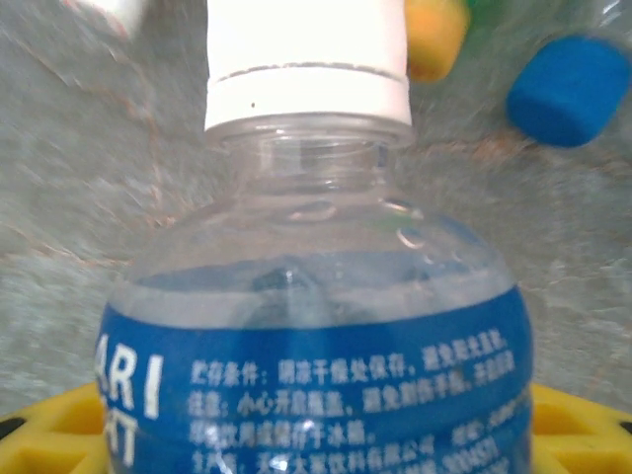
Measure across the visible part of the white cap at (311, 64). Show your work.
True size ≈ 4.4 cm
Edge pixels: (208, 64), (406, 64)
Size in pixels = 406 - 208 = 198 px
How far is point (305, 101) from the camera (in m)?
0.08
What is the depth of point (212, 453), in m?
0.04
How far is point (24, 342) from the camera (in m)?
0.18
